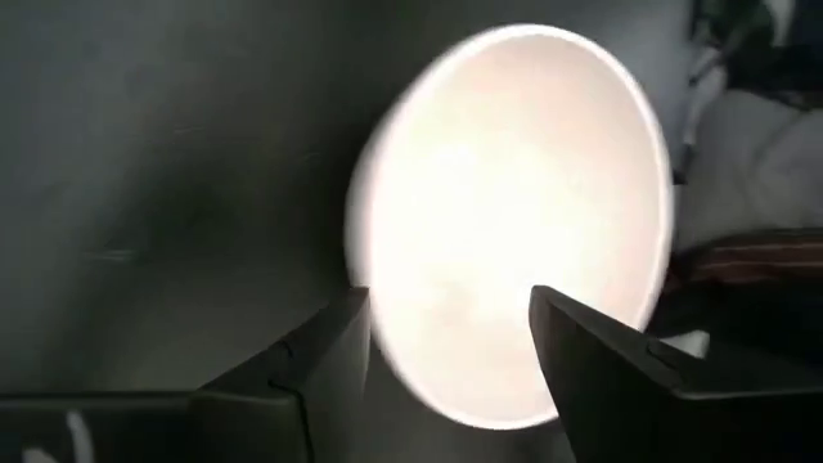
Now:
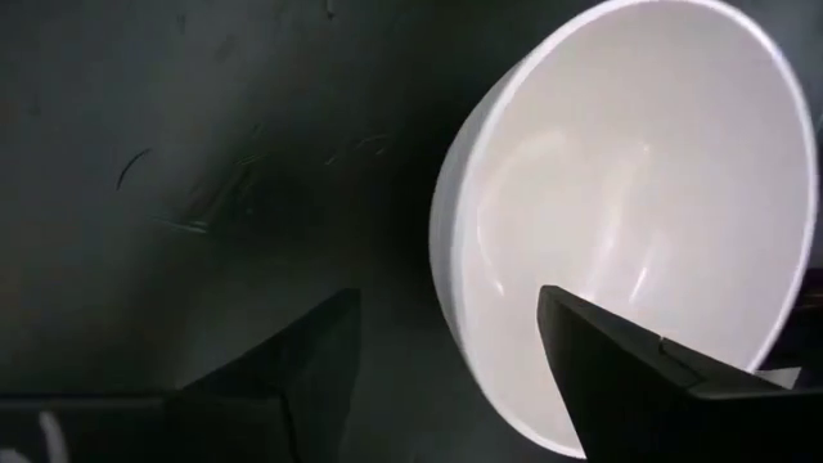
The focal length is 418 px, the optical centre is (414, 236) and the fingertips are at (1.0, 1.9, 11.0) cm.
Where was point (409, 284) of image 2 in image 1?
[327, 290]
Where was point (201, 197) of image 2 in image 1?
[121, 224]
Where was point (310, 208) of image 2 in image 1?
[232, 227]
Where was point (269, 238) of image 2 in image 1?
[194, 258]
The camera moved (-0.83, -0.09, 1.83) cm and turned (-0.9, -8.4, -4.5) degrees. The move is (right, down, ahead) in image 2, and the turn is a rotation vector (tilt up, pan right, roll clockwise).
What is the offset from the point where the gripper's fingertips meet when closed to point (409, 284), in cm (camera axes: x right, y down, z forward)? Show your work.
Same point in image 1: (327, 290)
Lens distortion: small, but the point shifts too little to triangulate reliably
Depth ≈ 19.9 cm
Right of the camera = (x - centre x) × depth / focal length = (409 - 414) × 19.9 / 418 = -0.2 cm
Down from the camera = (y - centre y) × depth / focal length = (284 - 236) × 19.9 / 418 = 2.3 cm
From the fingertips = (right, down, depth) - fingertips = (-0.2, 2.3, 19.9) - (1.0, 1.9, 11.0) = (-1.2, 0.4, 8.9) cm
Between the fingers? no
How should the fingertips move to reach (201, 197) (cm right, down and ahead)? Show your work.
Same point in image 1: (121, 224)
Lens distortion: small
With the camera's turn undone = (121, 224) rotated by (0.9, 8.4, 4.5) degrees = (206, 200)
Disparity in x = 206 - 201 = 5 px, too small to triangulate
Depth ≈ 16.0 cm
Right of the camera = (x - centre x) × depth / focal length = (201 - 414) × 16.0 / 418 = -8.2 cm
Down from the camera = (y - centre y) × depth / focal length = (197 - 236) × 16.0 / 418 = -1.5 cm
From the fingertips = (right, down, depth) - fingertips = (-8.2, -1.5, 16.0) - (1.0, 1.9, 11.0) = (-9.2, -3.4, 5.0) cm
Between the fingers? no
